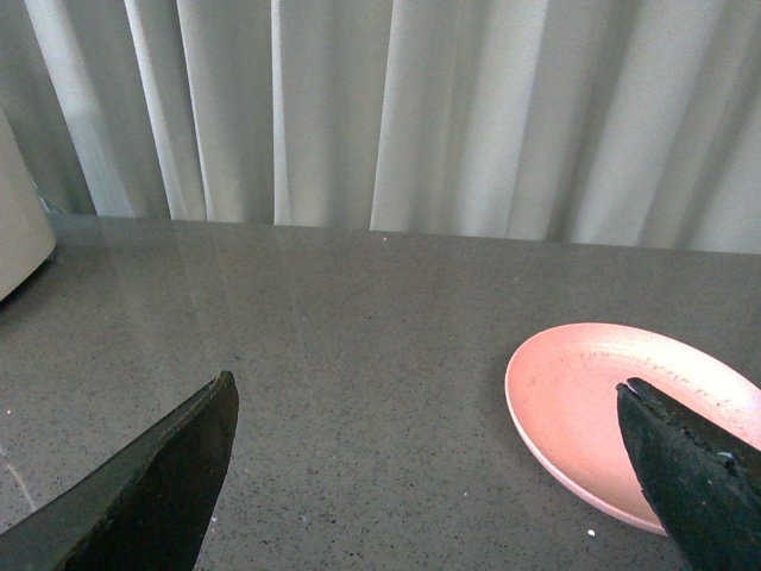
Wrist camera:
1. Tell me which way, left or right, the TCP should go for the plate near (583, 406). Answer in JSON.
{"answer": "right"}
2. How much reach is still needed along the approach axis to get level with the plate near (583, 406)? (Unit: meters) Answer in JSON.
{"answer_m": 0.236}
